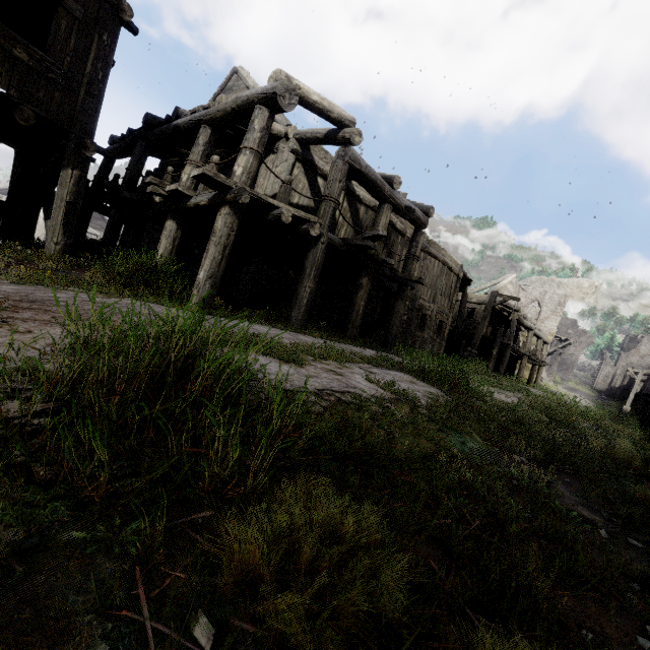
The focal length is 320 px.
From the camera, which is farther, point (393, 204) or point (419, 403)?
point (393, 204)

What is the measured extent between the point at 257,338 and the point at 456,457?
2.76m

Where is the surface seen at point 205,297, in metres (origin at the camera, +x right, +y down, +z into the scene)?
(-0.79, -0.19, 2.16)

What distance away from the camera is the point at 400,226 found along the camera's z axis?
14234 mm

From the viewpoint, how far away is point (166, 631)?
3.38 feet

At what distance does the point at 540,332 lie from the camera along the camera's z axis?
2972 cm

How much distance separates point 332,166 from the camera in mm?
8156

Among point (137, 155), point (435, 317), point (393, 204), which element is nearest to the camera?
point (393, 204)

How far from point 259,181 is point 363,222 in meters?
4.30

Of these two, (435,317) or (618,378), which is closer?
(435,317)

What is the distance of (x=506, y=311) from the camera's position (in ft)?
85.5

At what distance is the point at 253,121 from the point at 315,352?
15.9 ft

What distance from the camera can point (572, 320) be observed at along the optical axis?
5794 cm

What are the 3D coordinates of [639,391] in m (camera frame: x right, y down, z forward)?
(45.19, 9.56, 46.72)

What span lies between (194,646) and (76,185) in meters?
8.77

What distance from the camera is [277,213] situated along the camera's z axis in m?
6.71

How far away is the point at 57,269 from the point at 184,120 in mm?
5323

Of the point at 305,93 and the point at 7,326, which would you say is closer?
the point at 7,326

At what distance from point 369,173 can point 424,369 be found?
5.44m

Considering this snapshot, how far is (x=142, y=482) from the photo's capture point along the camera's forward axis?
4.76ft

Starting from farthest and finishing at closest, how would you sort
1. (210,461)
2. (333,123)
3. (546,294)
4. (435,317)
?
(546,294) → (435,317) → (333,123) → (210,461)

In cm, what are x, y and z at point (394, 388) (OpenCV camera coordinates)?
(88, 80, 411)

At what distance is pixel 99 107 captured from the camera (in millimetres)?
6988
